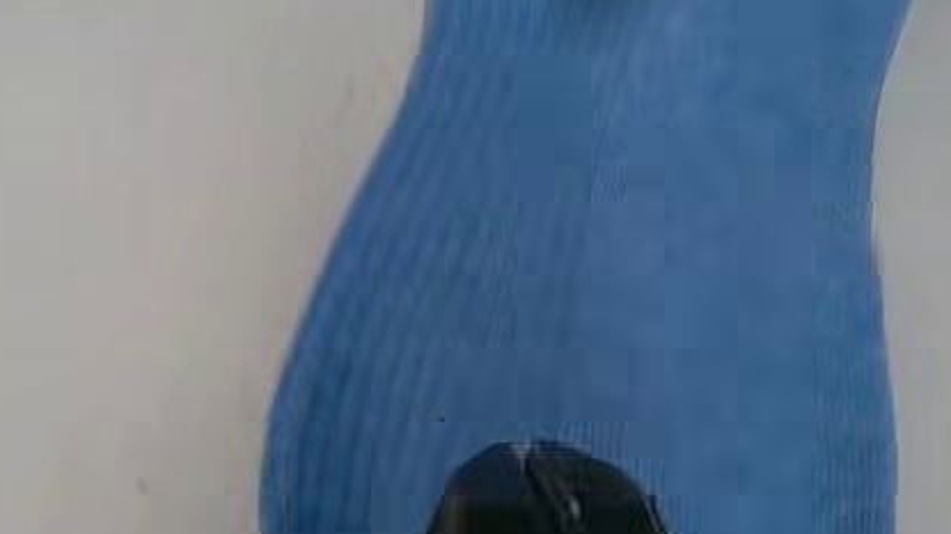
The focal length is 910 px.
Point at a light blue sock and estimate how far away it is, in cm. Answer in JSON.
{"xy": [606, 246], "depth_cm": 13.2}
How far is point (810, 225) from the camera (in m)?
0.136
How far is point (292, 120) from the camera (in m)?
0.161
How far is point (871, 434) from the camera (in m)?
0.124
